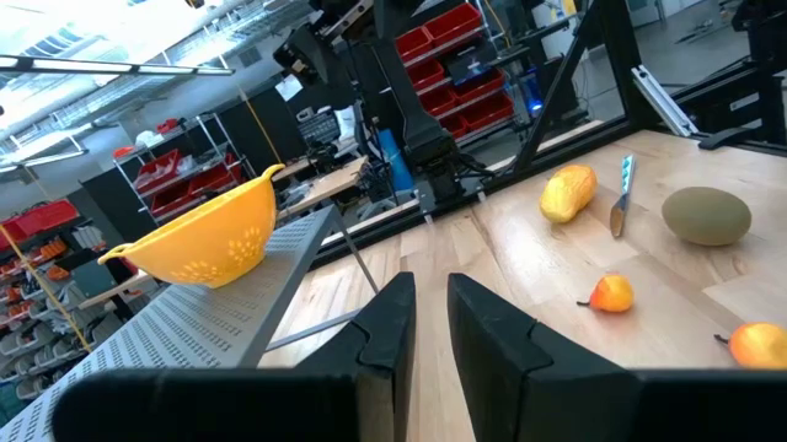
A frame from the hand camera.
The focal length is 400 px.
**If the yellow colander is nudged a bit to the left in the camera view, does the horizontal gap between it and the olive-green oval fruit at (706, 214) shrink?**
no

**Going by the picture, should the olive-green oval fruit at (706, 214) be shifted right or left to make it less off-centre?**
left

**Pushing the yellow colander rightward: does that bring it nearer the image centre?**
yes

